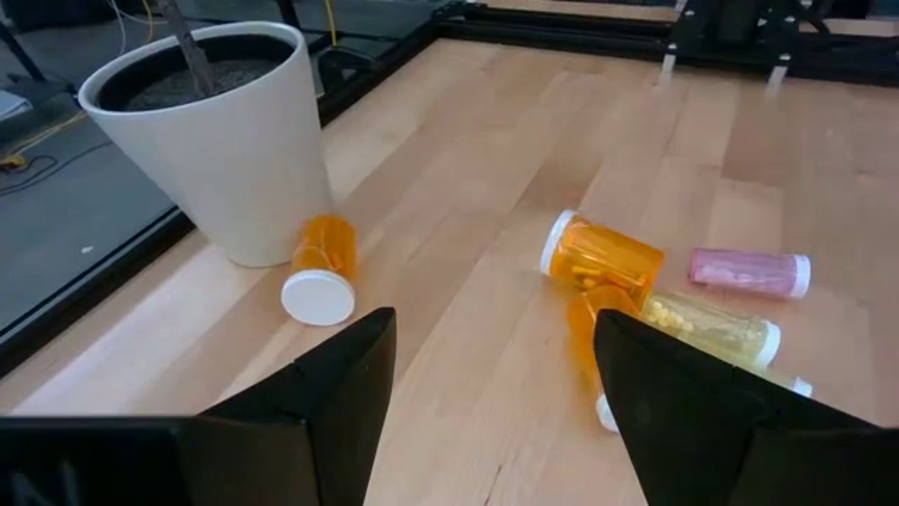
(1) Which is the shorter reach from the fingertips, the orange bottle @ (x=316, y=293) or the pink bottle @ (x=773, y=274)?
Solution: orange bottle
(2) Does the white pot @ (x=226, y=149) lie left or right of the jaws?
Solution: left
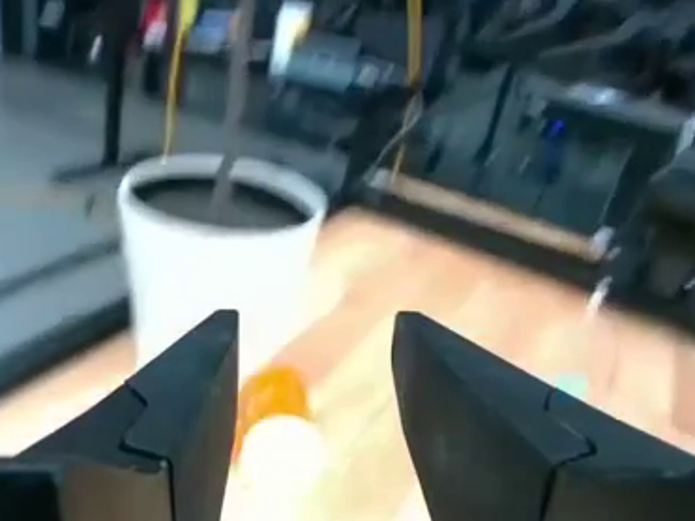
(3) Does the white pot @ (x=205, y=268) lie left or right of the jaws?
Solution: left
